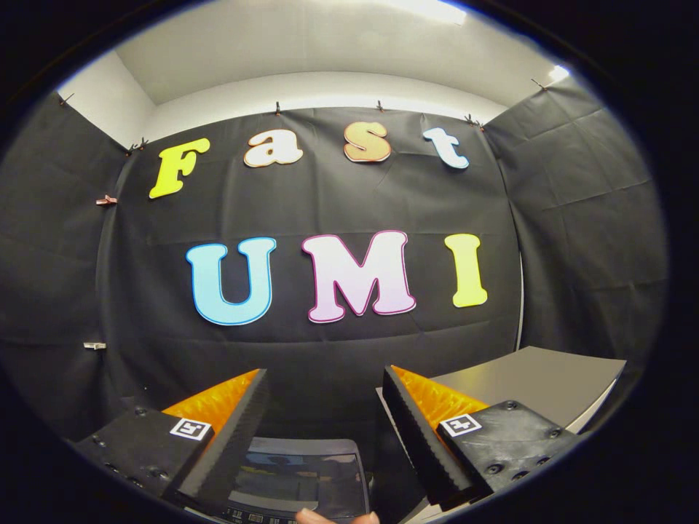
1. Is the separation between the surface at (163, 266) and the camera under 20 inches? Answer yes or no.
no
2. Is the separation between the surface at (164, 250) and the camera under 50 inches? Answer yes or no.
yes
3. Is the separation between the surface at (273, 241) and the camera under 16 inches? Answer yes or no.
no
4. Is the separation between the surface at (333, 407) and the camera under 14 inches? Answer yes or no.
no
